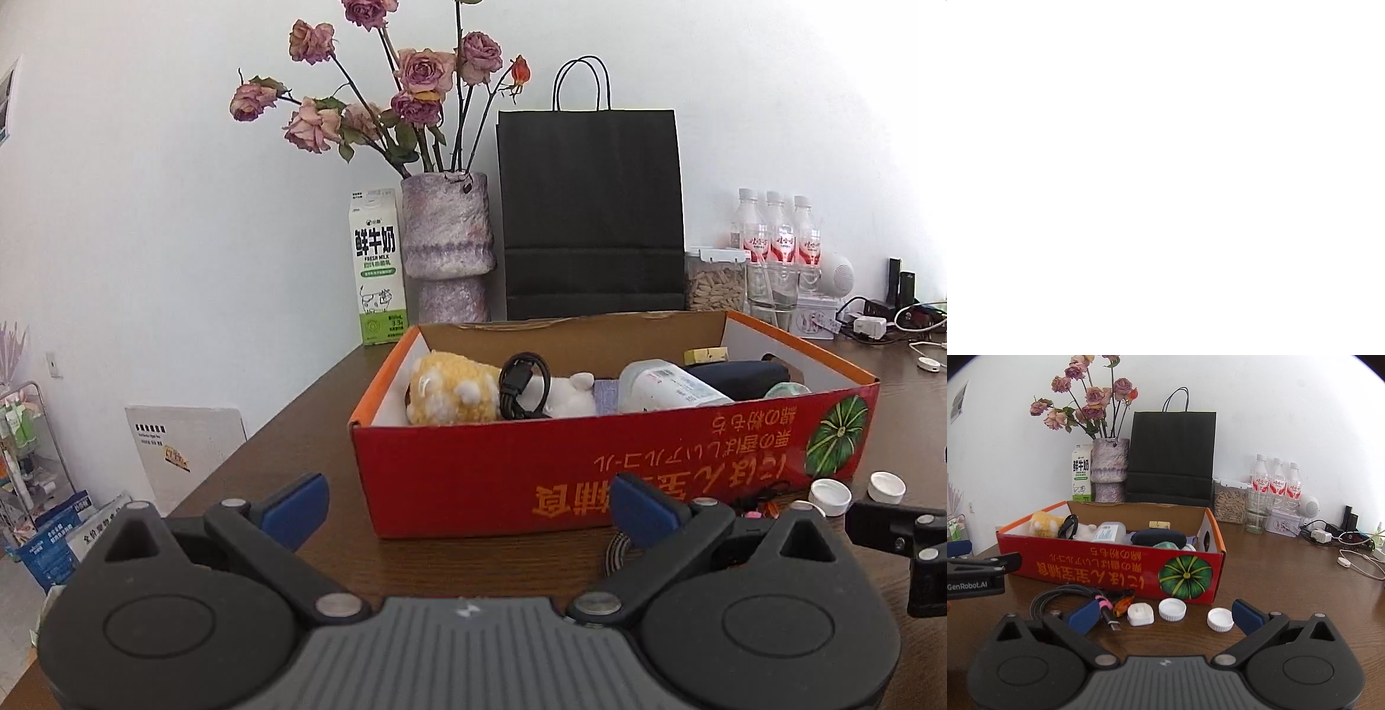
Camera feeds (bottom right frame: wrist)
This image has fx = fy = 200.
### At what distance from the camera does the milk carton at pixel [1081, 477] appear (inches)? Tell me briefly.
In camera coordinates, the milk carton at pixel [1081, 477] has a depth of 25.1 inches.

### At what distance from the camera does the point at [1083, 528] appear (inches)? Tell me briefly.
In camera coordinates, the point at [1083, 528] has a depth of 12.7 inches.

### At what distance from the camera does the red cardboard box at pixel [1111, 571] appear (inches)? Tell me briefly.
In camera coordinates, the red cardboard box at pixel [1111, 571] has a depth of 9.1 inches.

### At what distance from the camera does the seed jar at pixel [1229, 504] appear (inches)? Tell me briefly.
In camera coordinates, the seed jar at pixel [1229, 504] has a depth of 22.5 inches.

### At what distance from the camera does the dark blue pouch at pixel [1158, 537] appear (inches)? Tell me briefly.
In camera coordinates, the dark blue pouch at pixel [1158, 537] has a depth of 10.5 inches.

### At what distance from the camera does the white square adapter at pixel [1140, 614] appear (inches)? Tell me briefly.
In camera coordinates, the white square adapter at pixel [1140, 614] has a depth of 8.2 inches.

